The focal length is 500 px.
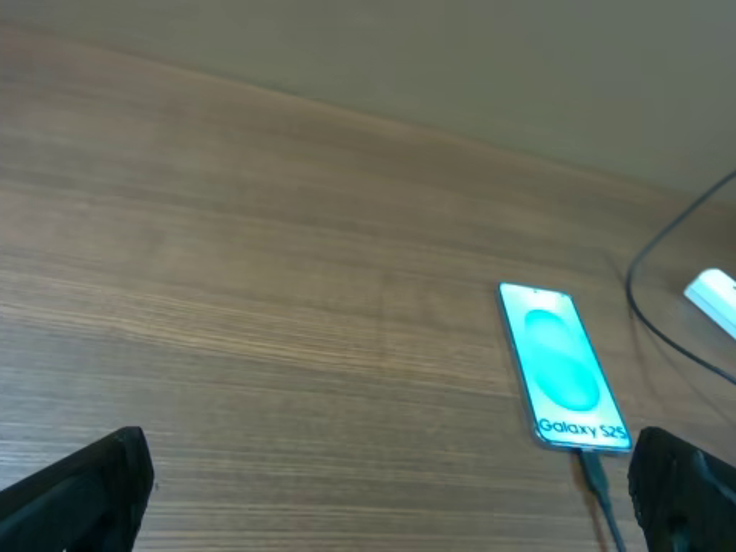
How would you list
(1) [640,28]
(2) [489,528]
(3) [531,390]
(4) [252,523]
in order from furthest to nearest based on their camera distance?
1. (1) [640,28]
2. (3) [531,390]
3. (2) [489,528]
4. (4) [252,523]

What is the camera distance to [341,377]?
1.028ft

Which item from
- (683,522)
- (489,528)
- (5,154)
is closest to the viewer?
(683,522)

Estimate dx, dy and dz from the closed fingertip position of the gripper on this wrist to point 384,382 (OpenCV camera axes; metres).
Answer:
(0.006, 0.034, 0.223)

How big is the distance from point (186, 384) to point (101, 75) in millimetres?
385

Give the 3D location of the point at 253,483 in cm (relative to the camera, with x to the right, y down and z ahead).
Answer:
(-5.7, 10.5, 25.4)

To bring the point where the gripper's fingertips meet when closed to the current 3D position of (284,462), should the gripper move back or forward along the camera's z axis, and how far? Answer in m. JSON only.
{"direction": "forward", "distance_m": 0.170}

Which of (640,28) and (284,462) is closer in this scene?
(284,462)

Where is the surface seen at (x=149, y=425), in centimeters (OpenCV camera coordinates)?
(-11.3, 7.8, 26.3)

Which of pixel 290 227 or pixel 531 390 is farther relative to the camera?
pixel 290 227

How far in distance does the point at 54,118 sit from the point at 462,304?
0.38 metres

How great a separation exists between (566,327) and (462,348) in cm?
9.8

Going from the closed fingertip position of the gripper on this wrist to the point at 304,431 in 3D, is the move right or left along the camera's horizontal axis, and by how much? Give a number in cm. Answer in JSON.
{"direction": "left", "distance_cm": 4.0}

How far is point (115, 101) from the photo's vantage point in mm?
484

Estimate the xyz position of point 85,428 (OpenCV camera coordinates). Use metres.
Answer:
(-0.141, 0.076, 0.254)

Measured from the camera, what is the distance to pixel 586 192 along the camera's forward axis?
607mm

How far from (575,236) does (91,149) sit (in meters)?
0.46

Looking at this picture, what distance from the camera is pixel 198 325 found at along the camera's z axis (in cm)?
31.7

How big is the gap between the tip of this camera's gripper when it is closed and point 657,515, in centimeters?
4.9

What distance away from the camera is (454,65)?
57.4cm

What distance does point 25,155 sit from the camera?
39.6cm

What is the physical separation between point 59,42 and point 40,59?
0.161ft

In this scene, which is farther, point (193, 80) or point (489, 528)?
point (193, 80)

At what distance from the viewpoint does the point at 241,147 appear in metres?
0.48

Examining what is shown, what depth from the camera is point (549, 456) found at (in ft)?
1.01

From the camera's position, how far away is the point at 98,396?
0.27m
